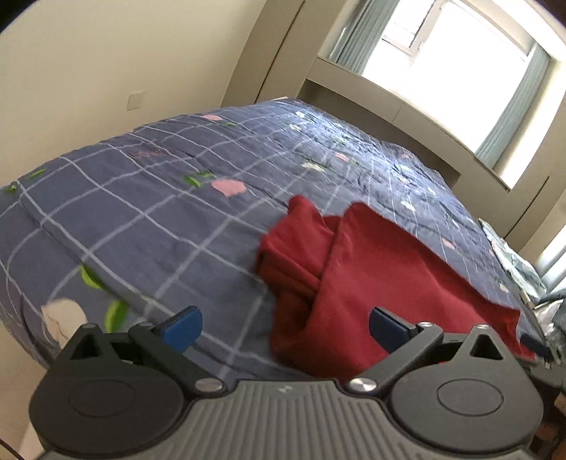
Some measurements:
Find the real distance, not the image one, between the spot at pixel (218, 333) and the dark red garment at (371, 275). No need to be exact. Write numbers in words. Eighteen centimetres
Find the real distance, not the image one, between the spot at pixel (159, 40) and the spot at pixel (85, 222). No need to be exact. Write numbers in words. One hundred twenty-eight centimetres
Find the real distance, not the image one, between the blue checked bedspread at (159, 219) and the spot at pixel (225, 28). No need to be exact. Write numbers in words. One hundred seventy-two centimetres
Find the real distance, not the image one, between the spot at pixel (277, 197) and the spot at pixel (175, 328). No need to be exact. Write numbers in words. Twenty-eight centimetres
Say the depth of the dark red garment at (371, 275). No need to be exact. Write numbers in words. Twenty-eight centimetres
